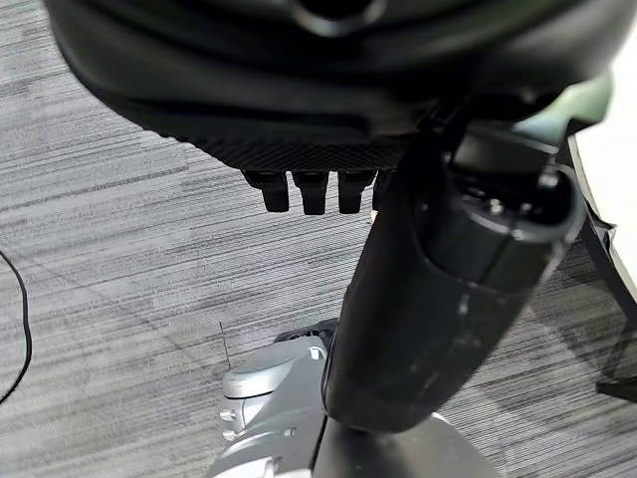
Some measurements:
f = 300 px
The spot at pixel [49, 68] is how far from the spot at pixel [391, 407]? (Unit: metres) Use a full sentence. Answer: The distance separating the spot at pixel [391, 407] and the spot at pixel [49, 68] is roughly 1.034 meters.
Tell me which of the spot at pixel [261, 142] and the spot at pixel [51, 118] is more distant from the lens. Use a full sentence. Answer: For the spot at pixel [261, 142] versus the spot at pixel [51, 118], the deeper object is the spot at pixel [51, 118].
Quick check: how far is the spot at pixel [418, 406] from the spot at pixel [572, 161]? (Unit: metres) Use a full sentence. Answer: Taking depth into account, the spot at pixel [418, 406] and the spot at pixel [572, 161] are 0.323 meters apart.
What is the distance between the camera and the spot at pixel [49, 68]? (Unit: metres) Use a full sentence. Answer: Along the camera's viewing axis, the spot at pixel [49, 68] is 0.696 meters out.
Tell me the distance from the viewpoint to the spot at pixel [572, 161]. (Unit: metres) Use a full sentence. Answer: The spot at pixel [572, 161] lies at roughly 0.289 meters from the camera.
